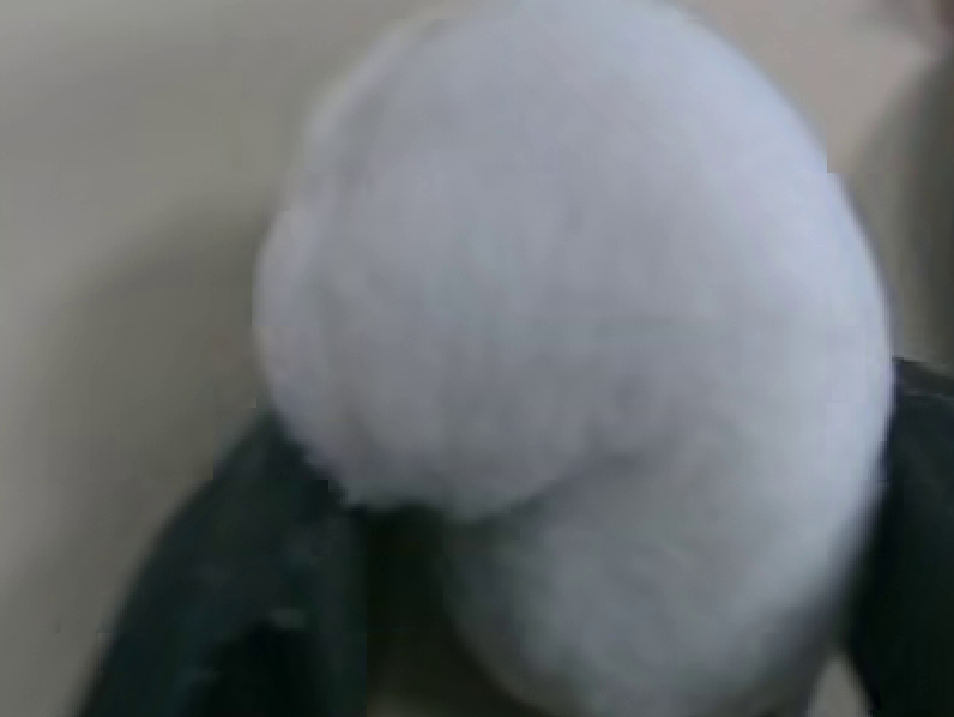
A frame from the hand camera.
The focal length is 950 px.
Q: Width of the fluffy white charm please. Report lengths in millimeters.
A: 57
